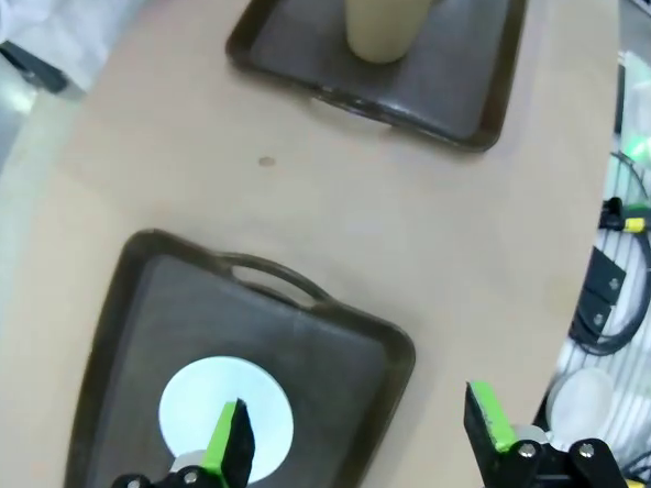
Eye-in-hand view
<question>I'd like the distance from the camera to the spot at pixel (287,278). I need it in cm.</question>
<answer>33.8</answer>
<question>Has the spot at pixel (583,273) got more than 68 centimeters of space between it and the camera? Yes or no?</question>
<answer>No.</answer>
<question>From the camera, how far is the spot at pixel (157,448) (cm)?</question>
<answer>35.2</answer>
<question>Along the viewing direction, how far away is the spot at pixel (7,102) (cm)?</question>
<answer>128.0</answer>
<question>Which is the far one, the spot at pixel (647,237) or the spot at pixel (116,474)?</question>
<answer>spot at pixel (647,237)</answer>
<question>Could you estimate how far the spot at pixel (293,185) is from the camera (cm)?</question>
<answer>38.0</answer>
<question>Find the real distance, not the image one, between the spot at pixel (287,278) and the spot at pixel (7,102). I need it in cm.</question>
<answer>179.4</answer>
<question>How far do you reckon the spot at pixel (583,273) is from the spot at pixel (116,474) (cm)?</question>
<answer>56.4</answer>
